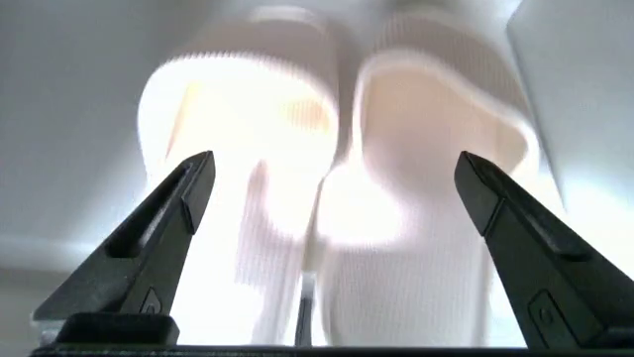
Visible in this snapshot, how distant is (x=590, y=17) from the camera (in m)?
0.213

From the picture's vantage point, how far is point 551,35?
236 mm

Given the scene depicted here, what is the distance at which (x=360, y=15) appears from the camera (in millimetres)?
248

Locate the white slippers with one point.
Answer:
[337, 198]
